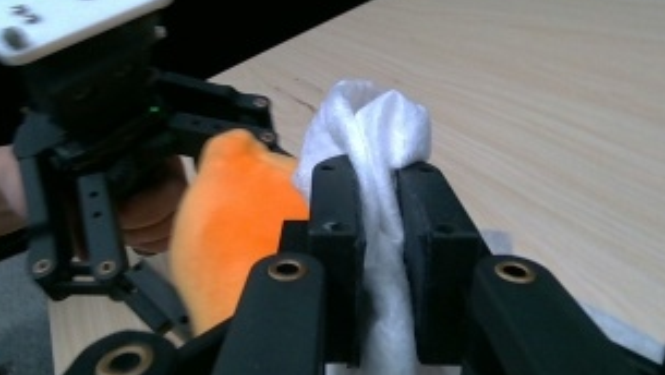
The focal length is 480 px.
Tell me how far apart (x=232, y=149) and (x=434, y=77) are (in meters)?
0.33

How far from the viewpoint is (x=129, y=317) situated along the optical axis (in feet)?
0.99

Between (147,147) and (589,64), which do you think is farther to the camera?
(589,64)

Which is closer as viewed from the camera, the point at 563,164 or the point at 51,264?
the point at 51,264

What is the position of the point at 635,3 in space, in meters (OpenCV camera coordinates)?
(0.298, -0.181, 0.457)

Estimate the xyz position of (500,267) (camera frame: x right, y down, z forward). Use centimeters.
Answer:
(2.4, 1.1, 7.0)

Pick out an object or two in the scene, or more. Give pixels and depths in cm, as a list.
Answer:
- white wipe [382, 144]: 11.2 cm
- orange plush toy [227, 214]: 12.3 cm

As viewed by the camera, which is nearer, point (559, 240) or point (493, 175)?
point (559, 240)

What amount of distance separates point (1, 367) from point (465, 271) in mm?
1518

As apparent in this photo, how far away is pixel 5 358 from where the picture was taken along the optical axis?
124.9cm

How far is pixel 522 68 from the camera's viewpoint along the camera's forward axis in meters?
0.41

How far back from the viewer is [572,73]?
0.39 meters

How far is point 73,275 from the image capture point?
0.554 feet

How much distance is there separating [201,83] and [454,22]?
1.288ft

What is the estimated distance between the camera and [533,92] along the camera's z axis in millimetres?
381

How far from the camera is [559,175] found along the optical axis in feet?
0.99

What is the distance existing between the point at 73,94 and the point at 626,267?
0.876ft

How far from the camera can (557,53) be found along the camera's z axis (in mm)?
420
